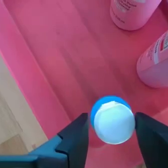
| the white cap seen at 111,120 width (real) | 0.026 metres |
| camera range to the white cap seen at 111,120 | 0.103 metres |
